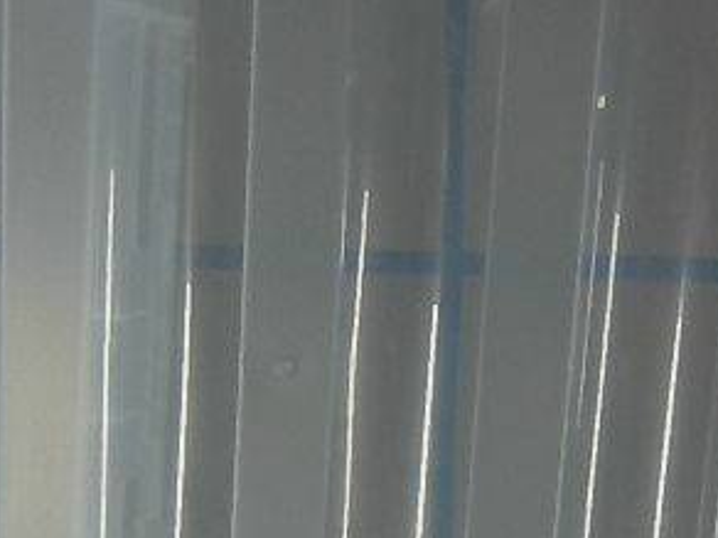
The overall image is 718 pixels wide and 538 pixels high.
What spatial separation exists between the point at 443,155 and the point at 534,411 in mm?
113

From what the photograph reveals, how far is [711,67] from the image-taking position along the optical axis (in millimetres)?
460

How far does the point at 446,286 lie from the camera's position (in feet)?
1.554

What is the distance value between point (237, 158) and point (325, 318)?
7.3cm

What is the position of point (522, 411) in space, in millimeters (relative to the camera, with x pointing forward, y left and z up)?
(475, -69, -60)

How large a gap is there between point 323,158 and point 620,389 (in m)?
0.156

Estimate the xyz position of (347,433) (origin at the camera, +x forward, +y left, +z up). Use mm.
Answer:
(481, 5, -69)

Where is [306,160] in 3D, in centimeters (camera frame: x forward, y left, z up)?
(47.4, 2.1, 4.3)

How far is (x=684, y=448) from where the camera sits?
18.56 inches

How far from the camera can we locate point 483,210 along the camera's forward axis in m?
0.470

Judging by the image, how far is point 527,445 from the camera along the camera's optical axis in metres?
0.476

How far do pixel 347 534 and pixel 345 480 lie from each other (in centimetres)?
2.4

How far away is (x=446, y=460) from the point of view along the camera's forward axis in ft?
1.572

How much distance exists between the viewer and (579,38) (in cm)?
46.3

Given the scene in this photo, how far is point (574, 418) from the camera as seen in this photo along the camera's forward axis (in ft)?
1.555

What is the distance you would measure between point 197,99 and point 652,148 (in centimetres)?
18.4

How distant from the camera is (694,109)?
46.1 centimetres

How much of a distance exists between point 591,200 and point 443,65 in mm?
80
